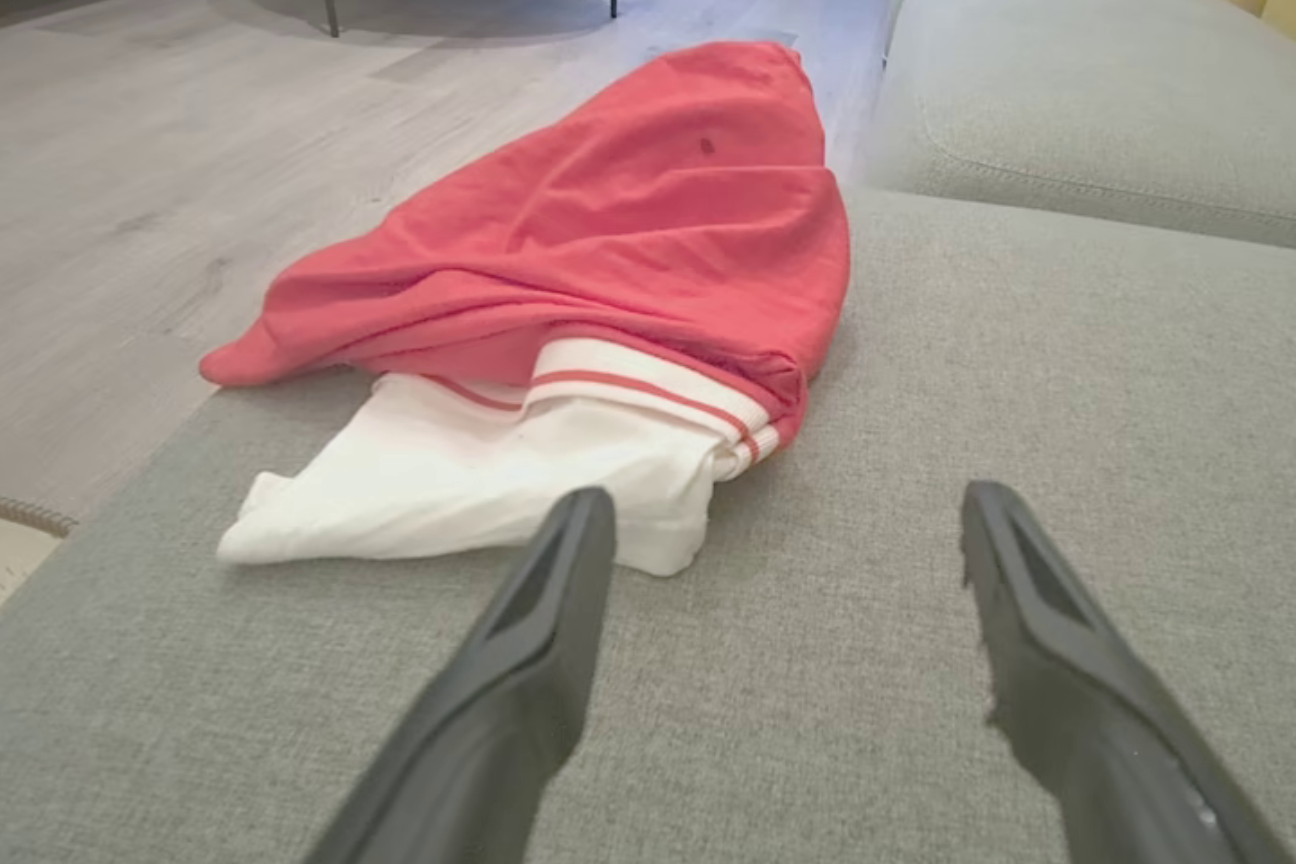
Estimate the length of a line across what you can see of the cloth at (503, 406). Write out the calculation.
True size ≈ 22.8 cm
Edges: (230, 560), (844, 215)
Size in pixels = √((844 - 230)² + (560 - 215)²) = 704 px
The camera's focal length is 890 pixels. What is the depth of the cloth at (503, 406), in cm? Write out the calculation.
Depth = focal length · true size / size in pixels = 890 · 22.8 / 704 = 28.8 cm
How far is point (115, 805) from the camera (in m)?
0.190
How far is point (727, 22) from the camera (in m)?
2.298
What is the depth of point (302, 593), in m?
0.231
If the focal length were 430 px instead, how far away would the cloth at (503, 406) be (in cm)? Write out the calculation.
Depth = focal length · true size / size in pixels = 430 · 22.8 / 704 = 13.9 cm
